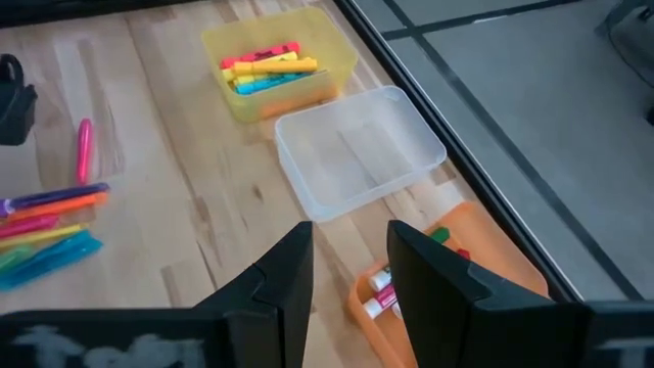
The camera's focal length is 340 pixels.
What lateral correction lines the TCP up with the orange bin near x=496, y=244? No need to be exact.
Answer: right 7 inches
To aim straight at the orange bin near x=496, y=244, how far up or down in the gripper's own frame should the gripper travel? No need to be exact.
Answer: down 6 inches
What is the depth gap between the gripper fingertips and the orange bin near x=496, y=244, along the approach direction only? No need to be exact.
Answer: ~10 inches
